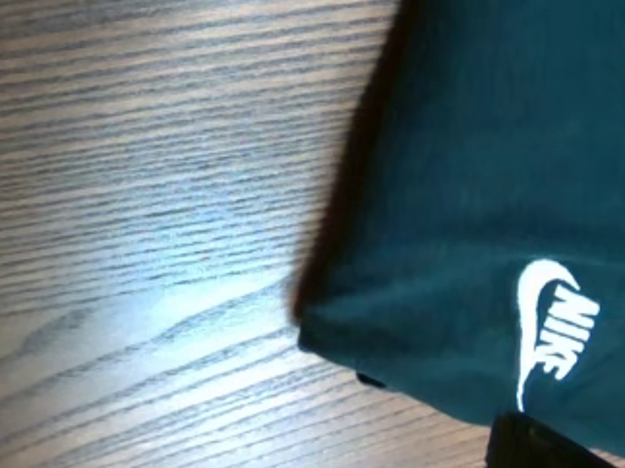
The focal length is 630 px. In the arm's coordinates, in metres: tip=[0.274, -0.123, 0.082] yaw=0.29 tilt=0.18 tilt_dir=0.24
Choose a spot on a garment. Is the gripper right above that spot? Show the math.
Garment: pixel (612, 169)
Where the gripper would land: (180, 184)
Offset right in the image ≈ 0.118 m
Offset up in the image ≈ 0.007 m
Image right, in the arm's axes = (cos(yaw), sin(yaw)) = (cos(0.29), sin(0.29)) = (0.958, 0.286)
Image up, in the arm's axes = (-sin(yaw), cos(yaw)) = (-0.286, 0.958)
Move = offset right × image right + offset up × image up = 0.118 × (0.958, 0.286) + 0.007 × (-0.286, 0.958) = (0.111, 0.040) m
New position = tip + move = (0.274, -0.123) + (0.111, 0.040) = (0.385, -0.083) m
Length of the move = √(0.111² + 0.040²) = 0.118 m
Lined up (within 0.02 m)? 0.118 ≥ 0.02, so no
